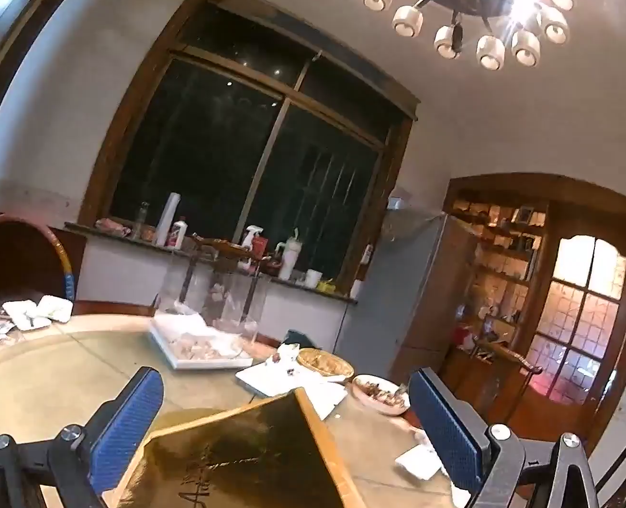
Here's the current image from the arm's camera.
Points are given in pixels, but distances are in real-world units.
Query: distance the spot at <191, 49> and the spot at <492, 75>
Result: 1.96 m
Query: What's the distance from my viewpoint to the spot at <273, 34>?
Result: 1.45 m
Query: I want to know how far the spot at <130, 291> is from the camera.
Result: 1.35 m
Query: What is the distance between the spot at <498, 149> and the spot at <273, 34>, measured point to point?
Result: 1.97 m
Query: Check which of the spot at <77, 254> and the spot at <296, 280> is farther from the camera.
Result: The spot at <296, 280>
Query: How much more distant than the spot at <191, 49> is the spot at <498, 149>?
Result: 0.75 m
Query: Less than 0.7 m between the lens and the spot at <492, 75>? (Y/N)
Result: N
